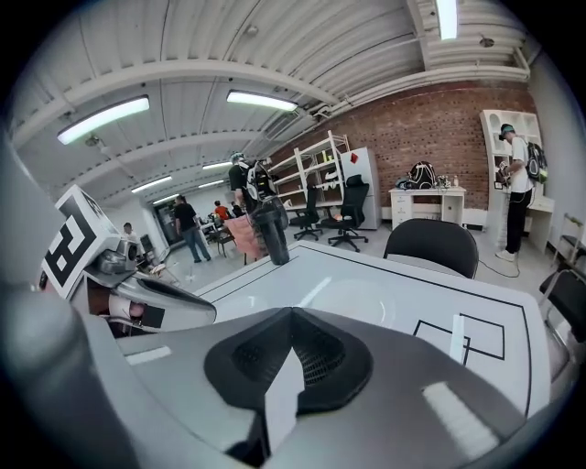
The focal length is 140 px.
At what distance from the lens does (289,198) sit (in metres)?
4.263

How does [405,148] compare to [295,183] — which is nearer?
[405,148]

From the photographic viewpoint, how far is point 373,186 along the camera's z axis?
211.8 cm

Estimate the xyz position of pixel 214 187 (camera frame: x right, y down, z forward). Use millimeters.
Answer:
(-3423, -2236, 5356)

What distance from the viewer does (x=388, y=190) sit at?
2377 millimetres

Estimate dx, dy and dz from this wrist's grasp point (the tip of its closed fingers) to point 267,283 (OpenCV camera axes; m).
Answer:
(-0.069, 0.080, 0.290)

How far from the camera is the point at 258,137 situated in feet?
10.270

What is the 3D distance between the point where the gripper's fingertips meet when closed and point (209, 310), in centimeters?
8.9

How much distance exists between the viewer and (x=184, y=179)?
4.288 meters

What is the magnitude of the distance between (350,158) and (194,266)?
4177mm

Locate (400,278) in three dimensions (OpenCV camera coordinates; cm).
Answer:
(24.6, 9.2, 26.7)

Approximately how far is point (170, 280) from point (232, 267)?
63.50 inches

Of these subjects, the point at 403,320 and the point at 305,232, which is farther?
the point at 305,232

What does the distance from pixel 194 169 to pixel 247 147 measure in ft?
6.412

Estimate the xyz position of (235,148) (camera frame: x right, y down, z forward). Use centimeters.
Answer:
(-178.0, -277.2, 365.9)

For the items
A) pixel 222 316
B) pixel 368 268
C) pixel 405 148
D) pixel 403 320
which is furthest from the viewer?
pixel 405 148

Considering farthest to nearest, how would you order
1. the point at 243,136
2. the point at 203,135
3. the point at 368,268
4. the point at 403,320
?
the point at 243,136, the point at 203,135, the point at 368,268, the point at 403,320

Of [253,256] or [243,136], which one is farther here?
[243,136]

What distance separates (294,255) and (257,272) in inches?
6.06

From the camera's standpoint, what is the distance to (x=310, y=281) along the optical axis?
35.8 centimetres

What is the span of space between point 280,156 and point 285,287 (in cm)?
476.1

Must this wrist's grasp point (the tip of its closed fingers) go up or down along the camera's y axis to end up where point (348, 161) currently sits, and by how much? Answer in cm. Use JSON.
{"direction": "up", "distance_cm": 144.1}

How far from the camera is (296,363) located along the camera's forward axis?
0.562 feet

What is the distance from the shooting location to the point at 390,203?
8.026 ft

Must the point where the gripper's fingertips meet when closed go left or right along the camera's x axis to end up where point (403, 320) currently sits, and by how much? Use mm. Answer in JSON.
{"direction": "right", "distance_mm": 195}

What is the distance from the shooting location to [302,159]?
3.384 m

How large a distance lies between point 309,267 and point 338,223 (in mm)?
1651
